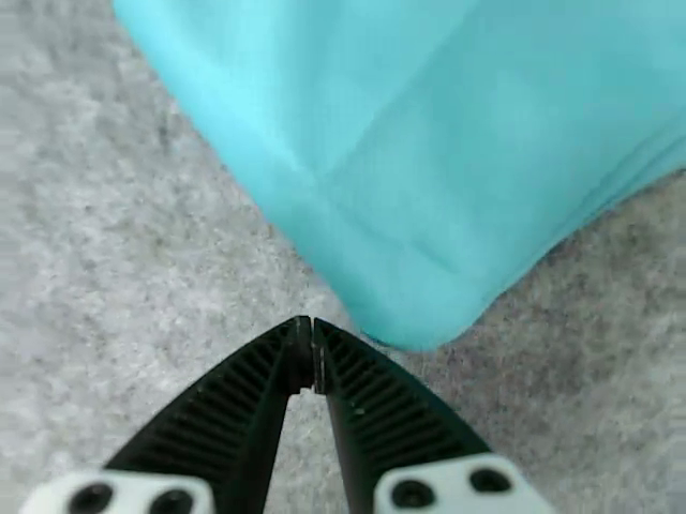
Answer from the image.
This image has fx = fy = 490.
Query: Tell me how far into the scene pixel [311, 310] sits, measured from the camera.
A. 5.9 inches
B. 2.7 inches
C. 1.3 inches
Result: A
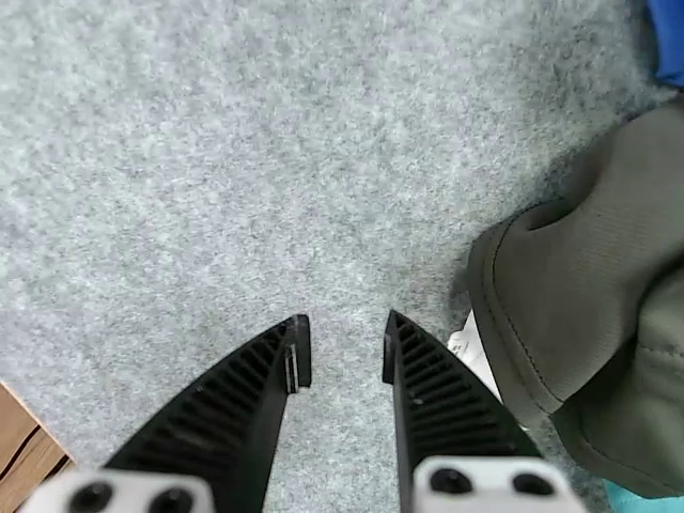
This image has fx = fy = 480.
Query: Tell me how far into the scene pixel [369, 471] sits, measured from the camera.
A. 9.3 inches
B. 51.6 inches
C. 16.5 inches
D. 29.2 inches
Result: A
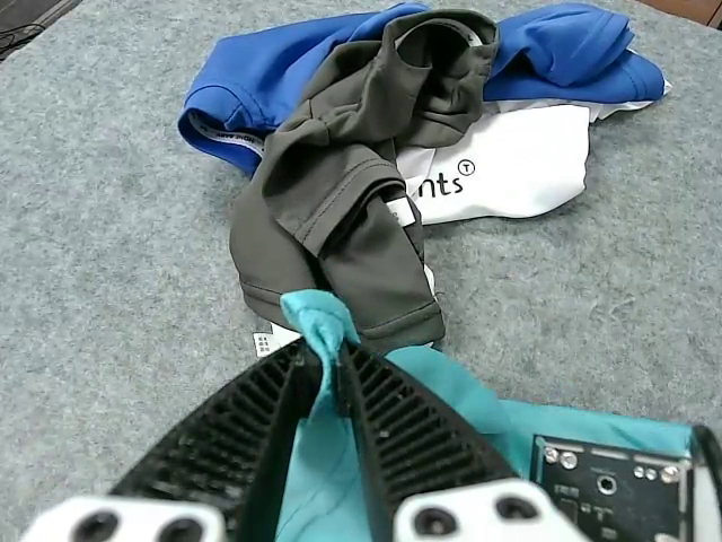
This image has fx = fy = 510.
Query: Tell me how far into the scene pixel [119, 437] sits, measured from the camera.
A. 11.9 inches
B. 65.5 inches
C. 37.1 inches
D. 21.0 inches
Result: A
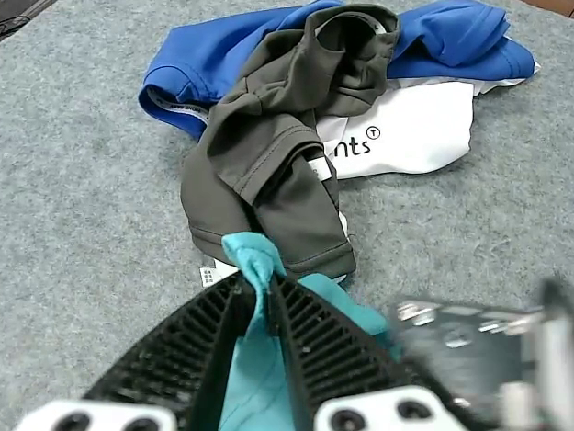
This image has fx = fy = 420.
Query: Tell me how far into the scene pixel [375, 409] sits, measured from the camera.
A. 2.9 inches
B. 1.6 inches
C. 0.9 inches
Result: A
